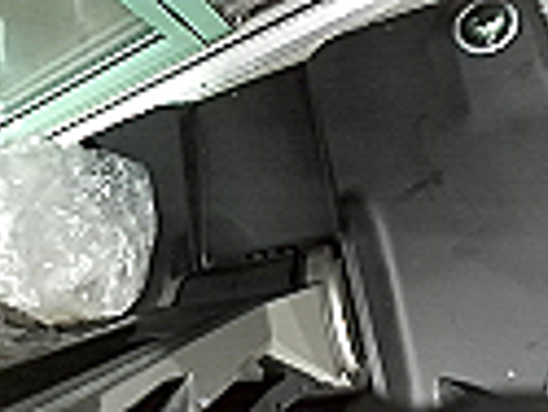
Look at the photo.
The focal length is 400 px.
What's the distance from my viewpoint to the spot at pixel (418, 273)?
Answer: 0.371 m
Say the depth of the spot at pixel (76, 173).
Answer: 0.416 m
Please tell me the depth of the spot at pixel (466, 138) as seen from the camera.
Answer: 0.379 m
What's the straight distance from the spot at pixel (418, 273) over to the spot at pixel (409, 212)?
Answer: 0.058 m
From where this photo was taken, how far away is the spot at pixel (414, 151)?
Answer: 0.392 m
Depth estimate for the spot at pixel (409, 212), please.
Answer: 0.384 m
If you measured straight from the spot at pixel (76, 173) to the spot at pixel (414, 151) with a ruler, what would you get?
Answer: 0.348 m
